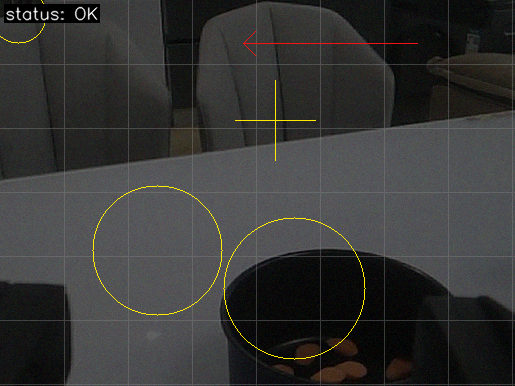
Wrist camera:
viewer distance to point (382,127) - 1478 mm.
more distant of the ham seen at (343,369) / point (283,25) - Point (283,25).
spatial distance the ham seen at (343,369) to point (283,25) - 1128 mm.
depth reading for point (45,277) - 664 mm.
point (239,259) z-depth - 692 mm.
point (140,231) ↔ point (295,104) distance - 836 mm.
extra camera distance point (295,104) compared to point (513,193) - 664 mm.
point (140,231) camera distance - 755 mm.
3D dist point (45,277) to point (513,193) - 601 mm.
